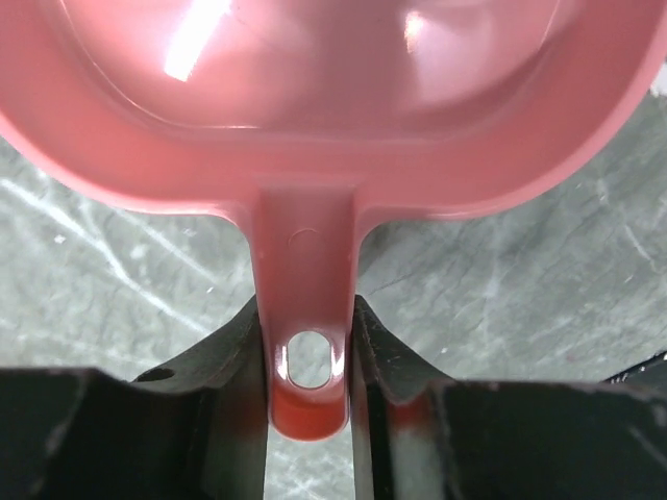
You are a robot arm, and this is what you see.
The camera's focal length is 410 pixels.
width (the handle located at (304, 249)): 1.0 inches.
estimated 3D distance, the pink dustpan located at (306, 122) to the handle located at (304, 249): 1.4 inches.
depth to the pink dustpan located at (306, 122): 4.4 inches.
the handle located at (304, 249) depth from viewpoint: 4.0 inches.
